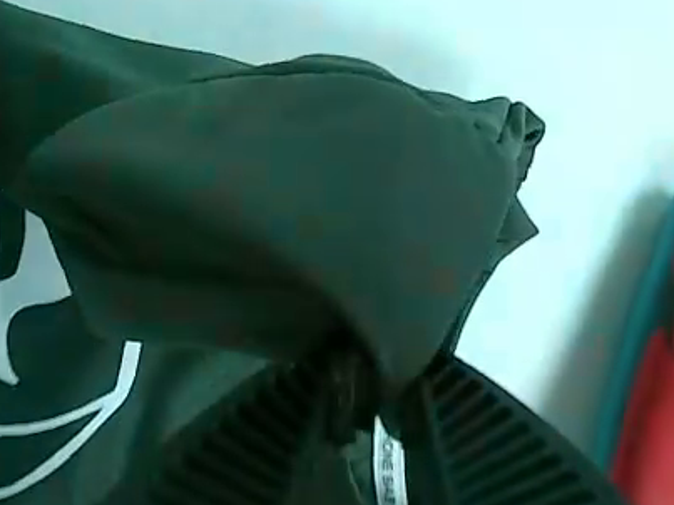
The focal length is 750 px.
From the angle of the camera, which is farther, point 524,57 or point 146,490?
point 524,57

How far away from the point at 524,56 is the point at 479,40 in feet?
0.050

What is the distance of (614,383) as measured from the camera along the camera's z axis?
23.2 cm

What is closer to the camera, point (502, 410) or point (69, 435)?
point (502, 410)

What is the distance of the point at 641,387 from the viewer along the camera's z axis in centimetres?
21.2

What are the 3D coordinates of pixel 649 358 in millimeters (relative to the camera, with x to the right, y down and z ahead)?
(91, 31, 212)

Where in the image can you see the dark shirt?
(288, 211)

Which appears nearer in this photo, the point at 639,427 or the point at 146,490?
the point at 146,490

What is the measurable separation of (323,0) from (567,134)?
0.288ft

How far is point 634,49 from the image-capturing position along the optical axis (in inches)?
9.27

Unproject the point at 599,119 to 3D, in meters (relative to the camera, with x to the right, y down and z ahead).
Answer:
(0.085, -0.043, 0.236)

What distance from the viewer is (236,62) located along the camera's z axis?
234 millimetres

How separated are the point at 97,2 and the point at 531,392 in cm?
18.0

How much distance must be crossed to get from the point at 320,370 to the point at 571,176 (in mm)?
146

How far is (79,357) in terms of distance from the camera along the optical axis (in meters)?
0.224

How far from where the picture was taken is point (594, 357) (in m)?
0.239

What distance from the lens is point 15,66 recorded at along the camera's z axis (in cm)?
21.6

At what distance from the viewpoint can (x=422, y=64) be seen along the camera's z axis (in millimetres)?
236
